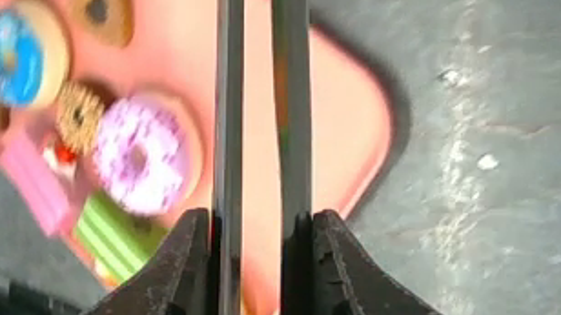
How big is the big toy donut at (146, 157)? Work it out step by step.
Real size: about 6.5 cm
Edges: (123, 98), (170, 207)
Size in pixels = sqrt((170 - 123)^2 + (207 - 98)^2) = 119 px
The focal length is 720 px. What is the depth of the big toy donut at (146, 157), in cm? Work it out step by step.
Depth = focal length * real size / size in pixels = 720 * 6.5 / 119 = 39.3 cm
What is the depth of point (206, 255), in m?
0.132
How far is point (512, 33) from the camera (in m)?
0.303
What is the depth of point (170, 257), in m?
0.117
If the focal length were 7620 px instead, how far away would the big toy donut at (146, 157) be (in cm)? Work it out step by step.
Depth = focal length * real size / size in pixels = 7620 * 6.5 / 119 = 416.2 cm
